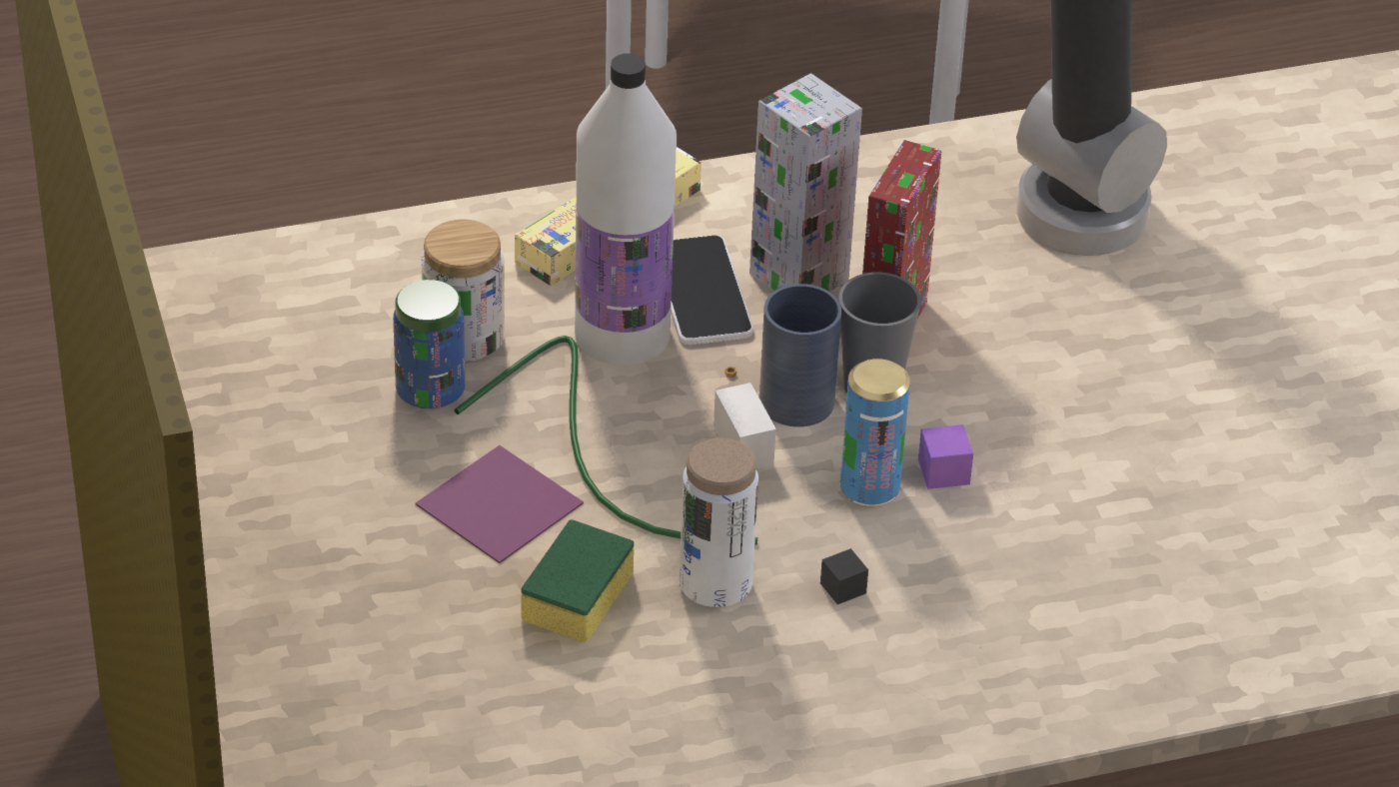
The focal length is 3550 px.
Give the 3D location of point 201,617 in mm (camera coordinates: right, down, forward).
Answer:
(-351, 158, 2501)

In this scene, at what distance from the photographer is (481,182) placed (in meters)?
4.398

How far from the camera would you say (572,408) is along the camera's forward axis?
3192 millimetres

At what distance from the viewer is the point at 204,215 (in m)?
4.335

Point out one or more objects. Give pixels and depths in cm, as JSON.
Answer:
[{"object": "sponge", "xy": [578, 580], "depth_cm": 298.6}, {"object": "cup", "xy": [877, 320], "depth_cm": 321.7}]

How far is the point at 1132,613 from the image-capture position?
3032mm

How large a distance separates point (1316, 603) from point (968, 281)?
499mm

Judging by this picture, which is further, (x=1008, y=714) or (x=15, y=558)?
(x=15, y=558)

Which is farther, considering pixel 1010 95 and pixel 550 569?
pixel 1010 95

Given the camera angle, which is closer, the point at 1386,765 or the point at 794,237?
the point at 794,237

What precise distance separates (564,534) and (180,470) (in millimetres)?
670

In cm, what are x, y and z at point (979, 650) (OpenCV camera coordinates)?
(23.6, 21.7, 299.4)

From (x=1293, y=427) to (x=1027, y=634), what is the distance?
0.372 m

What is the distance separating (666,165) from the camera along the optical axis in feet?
10.208

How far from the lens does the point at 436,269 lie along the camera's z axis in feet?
10.418

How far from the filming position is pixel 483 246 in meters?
3.185

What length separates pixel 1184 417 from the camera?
3217mm

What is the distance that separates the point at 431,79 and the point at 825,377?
1.510 metres
